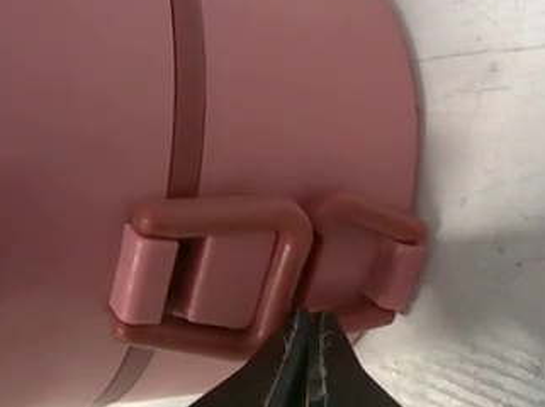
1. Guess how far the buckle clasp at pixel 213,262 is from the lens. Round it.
approx. 14 cm
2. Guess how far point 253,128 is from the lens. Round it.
approx. 14 cm
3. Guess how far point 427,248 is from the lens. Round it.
approx. 17 cm
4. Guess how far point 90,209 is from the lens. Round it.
approx. 12 cm
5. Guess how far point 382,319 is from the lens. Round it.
approx. 17 cm
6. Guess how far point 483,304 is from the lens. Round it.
approx. 15 cm
